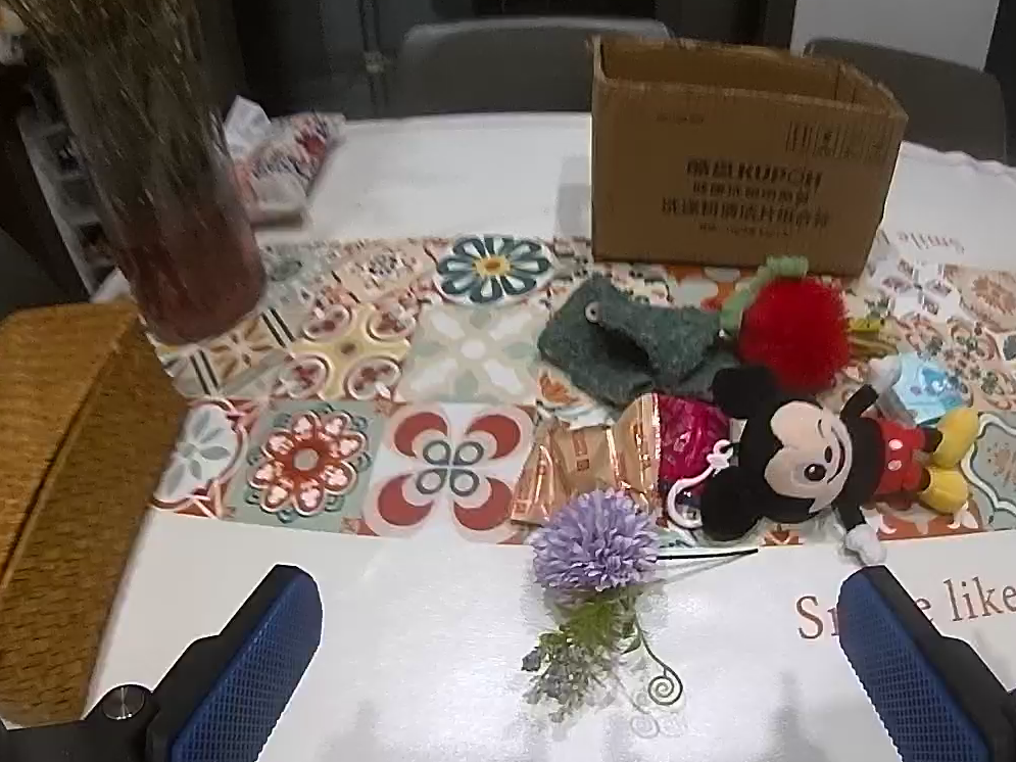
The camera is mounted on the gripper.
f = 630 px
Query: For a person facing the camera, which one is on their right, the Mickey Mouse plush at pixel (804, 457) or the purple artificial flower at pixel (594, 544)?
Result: the purple artificial flower
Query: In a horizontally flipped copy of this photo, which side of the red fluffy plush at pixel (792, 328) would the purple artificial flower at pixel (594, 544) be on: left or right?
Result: right
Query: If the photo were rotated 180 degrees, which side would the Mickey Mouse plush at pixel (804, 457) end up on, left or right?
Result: left
